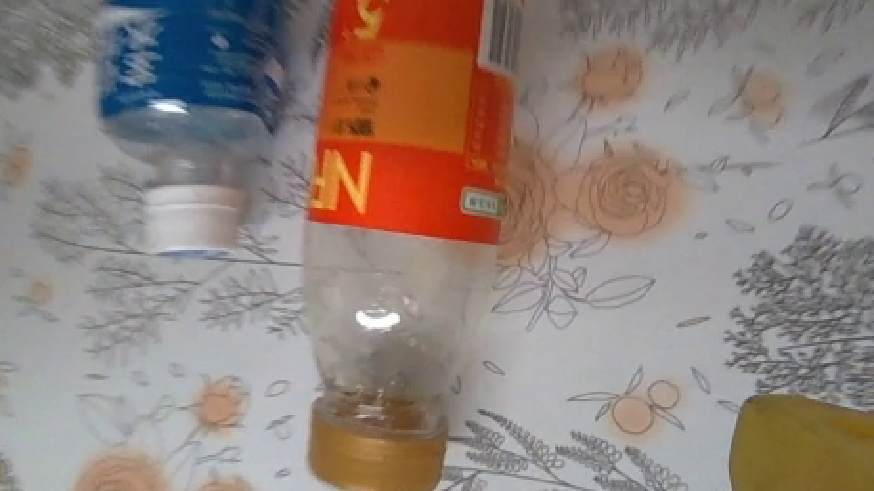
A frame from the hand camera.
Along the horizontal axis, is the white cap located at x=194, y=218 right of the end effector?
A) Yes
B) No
B)
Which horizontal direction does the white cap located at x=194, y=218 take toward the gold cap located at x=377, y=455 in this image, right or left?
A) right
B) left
A)
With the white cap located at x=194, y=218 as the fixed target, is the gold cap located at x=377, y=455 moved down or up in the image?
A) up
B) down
A)
